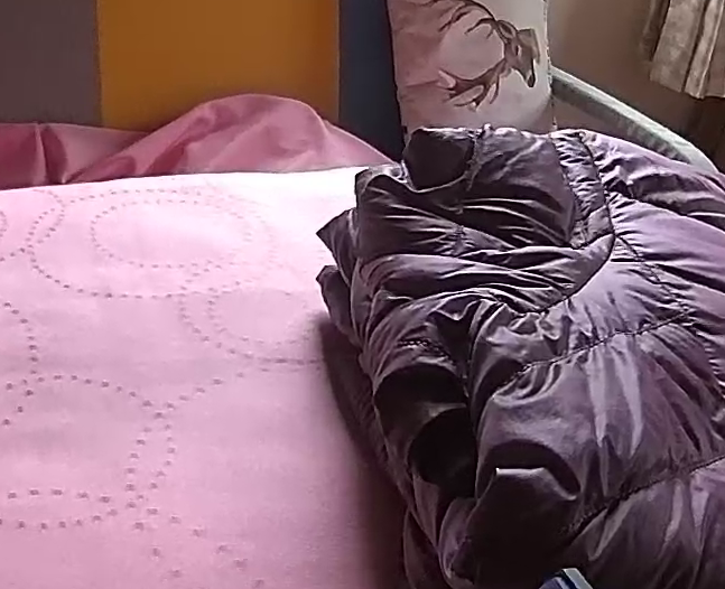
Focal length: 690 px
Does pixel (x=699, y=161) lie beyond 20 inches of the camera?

yes

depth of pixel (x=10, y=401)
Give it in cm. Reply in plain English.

The range from the camera to pixel (x=10, y=401) is 27.5 centimeters.

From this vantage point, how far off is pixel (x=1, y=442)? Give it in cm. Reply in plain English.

The camera sees pixel (x=1, y=442) at a depth of 25.4 centimeters.

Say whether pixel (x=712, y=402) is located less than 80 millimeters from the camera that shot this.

no

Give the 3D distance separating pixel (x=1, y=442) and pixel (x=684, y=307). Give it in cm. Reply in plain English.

From pixel (x=1, y=442) to pixel (x=684, y=307) it is 26.5 centimeters.

